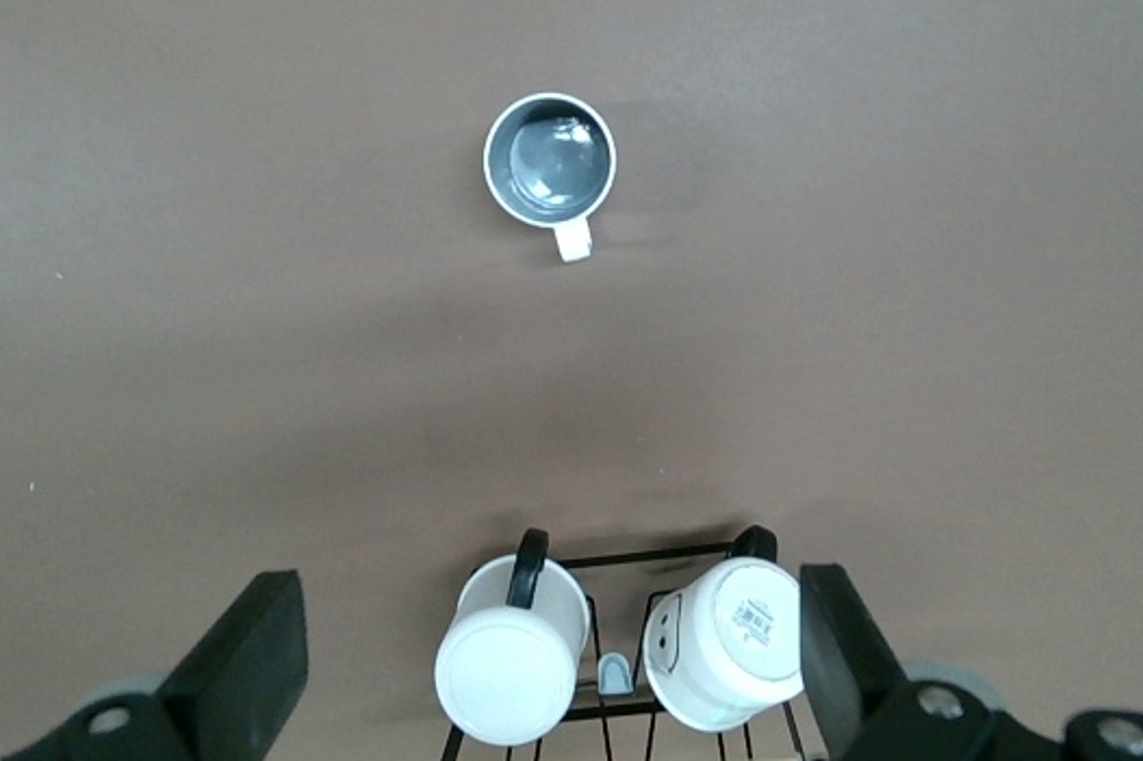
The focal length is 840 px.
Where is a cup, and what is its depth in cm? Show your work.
Location: (547, 155)
Edge pixels: (517, 216), (601, 120)
Apparent span = √((601 - 517)² + (216 - 120)²) = 128 px
Physical span ≈ 8.7 cm
Distance from the camera = focal length × physical span / apparent span = 840 × 8.7 / 128 = 57.1 cm
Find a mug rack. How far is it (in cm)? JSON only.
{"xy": [749, 543], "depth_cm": 57.7}
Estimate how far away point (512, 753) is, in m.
0.609
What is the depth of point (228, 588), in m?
0.654
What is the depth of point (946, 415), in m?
0.628
